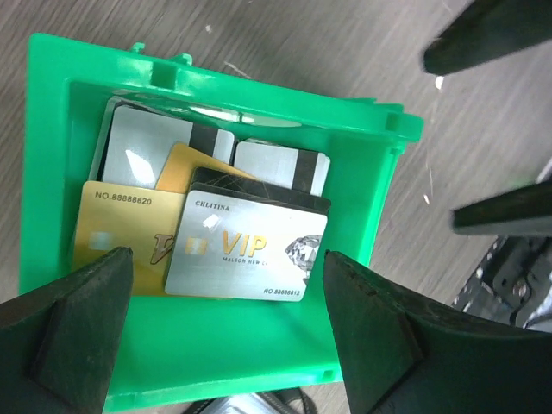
Input: If the two objects switched spots, which would shift right in the camera's view, the gold card at x=127, y=215 or the silver VIP card at x=247, y=241?
Output: The gold card
Input: Suppose the gold card at x=127, y=215 slid a tiny bit right within the picture. Would its on-screen distance from the silver VIP card at x=247, y=241 grow?
Output: No
